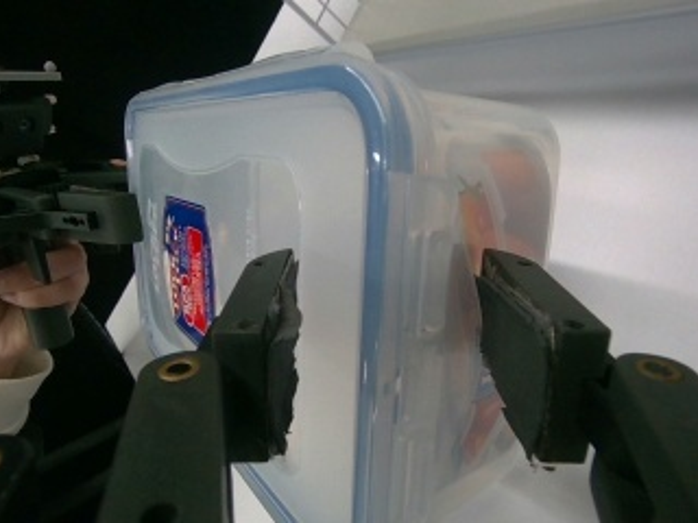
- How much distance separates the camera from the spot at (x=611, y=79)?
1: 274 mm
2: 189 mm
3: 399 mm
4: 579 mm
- 2
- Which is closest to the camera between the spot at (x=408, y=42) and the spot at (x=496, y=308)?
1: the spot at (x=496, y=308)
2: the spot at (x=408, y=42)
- 1
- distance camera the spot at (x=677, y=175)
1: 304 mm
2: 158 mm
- 2
